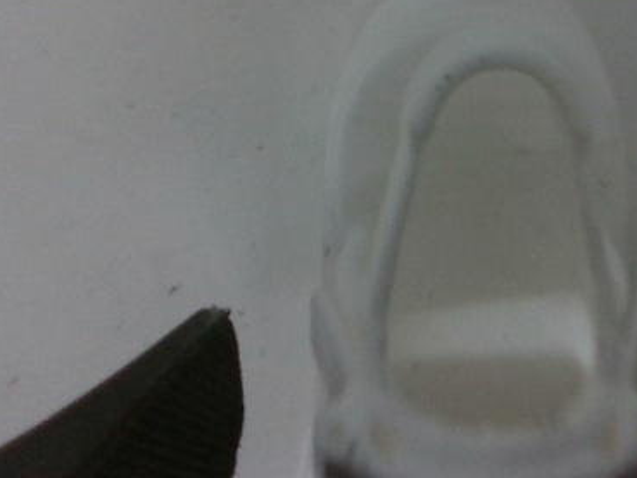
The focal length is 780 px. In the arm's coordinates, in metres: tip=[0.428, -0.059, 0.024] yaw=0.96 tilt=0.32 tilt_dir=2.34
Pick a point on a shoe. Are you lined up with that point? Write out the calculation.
Shoe: at (477, 218)
Spot straight below the gripper: (456, 339)
Error right in the image ≈ 0.004 m
Error up in the image ≈ 0.022 m
Image right, in the arm's axes = (cos(yaw), sin(yaw)) = (cos(0.96), sin(0.96)) = (0.574, 0.819)
Image up, in the arm's axes = (-sin(yaw), cos(yaw)) = (-0.819, 0.574)
Move = error right * image right + error up * image up = 0.004 * (0.574, 0.819) + 0.022 * (-0.819, 0.574) = (-0.016, 0.016) m
Target = tip + move = (0.428, -0.059) + (-0.016, 0.016) = (0.412, -0.043) m
Length of the move = sqrt((-0.016)^2 + 0.016^2) = 0.023 m
Lined up (within 0.02 m)? 0.023 >= 0.02, so no
